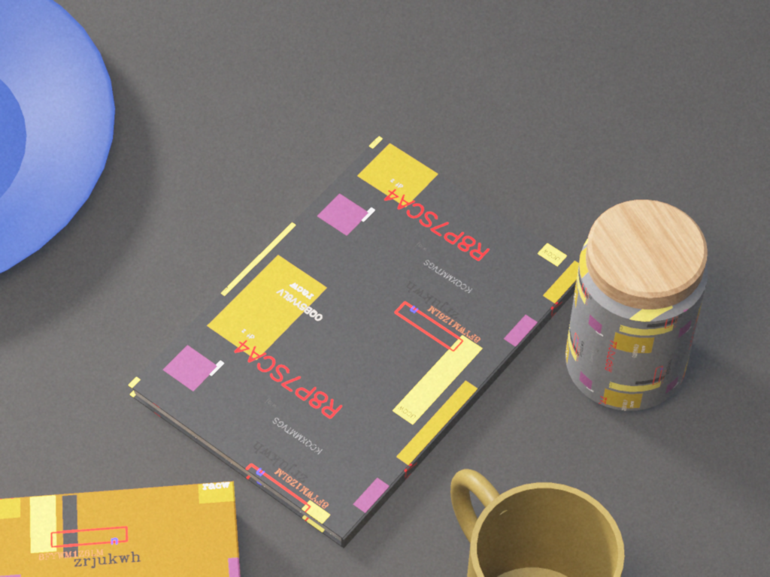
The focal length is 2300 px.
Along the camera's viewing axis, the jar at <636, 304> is 1.19 m out.
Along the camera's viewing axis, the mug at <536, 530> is 1.18 m out.
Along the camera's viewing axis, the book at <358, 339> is 1.29 m out.
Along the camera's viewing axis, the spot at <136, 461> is 1.25 m out.
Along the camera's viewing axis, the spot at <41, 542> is 1.18 m out.
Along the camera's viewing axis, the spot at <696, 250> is 1.20 m out.
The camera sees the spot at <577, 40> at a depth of 1.43 m.
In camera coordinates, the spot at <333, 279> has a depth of 1.31 m.
